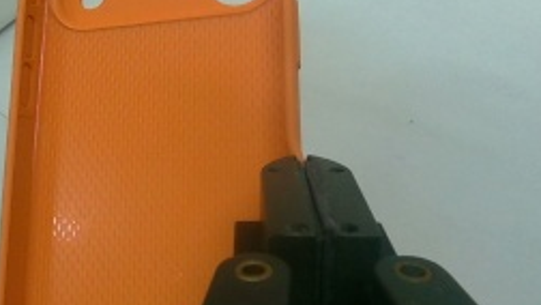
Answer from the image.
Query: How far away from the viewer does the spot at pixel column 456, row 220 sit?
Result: Its depth is about 9.0 in.
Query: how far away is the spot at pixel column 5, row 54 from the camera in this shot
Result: It's about 13.8 in away.
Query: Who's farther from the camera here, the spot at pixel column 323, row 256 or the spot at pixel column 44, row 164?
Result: The spot at pixel column 44, row 164 is further.
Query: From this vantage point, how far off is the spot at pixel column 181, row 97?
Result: About 4.8 in.
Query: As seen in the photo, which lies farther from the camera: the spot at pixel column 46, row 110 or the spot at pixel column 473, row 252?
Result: The spot at pixel column 473, row 252, I'd say.
